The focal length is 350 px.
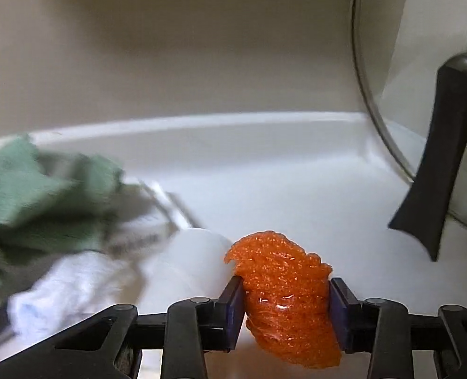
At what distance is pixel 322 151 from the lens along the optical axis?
40.9 centimetres

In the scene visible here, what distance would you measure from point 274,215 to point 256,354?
145 mm

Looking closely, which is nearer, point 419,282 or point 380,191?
point 419,282

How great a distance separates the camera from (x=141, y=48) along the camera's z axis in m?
0.280

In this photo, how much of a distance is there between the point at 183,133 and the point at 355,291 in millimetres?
205

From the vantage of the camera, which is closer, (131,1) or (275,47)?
(131,1)

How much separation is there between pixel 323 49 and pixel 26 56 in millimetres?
293

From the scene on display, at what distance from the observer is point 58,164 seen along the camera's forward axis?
194 millimetres

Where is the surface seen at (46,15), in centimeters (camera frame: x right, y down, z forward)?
(-15.5, -13.8, 22.9)

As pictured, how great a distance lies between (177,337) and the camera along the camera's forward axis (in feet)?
0.255

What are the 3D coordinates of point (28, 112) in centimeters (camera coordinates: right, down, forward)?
(-17.9, -6.6, 26.3)

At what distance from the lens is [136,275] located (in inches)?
8.87

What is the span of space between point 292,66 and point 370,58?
101 mm

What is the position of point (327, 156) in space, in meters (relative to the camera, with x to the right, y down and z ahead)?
(0.112, -0.040, 0.414)

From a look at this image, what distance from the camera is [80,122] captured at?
290mm

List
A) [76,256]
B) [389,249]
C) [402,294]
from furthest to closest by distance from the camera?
[389,249] → [402,294] → [76,256]

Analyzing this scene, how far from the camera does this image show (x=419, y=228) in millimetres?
276

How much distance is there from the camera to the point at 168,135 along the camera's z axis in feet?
1.052

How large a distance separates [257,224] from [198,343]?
0.220 metres

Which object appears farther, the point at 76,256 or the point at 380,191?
the point at 380,191

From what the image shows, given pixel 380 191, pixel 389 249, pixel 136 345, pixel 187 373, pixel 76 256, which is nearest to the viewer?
pixel 187 373

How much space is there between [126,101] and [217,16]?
11.0 centimetres

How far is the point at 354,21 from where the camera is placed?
0.330m
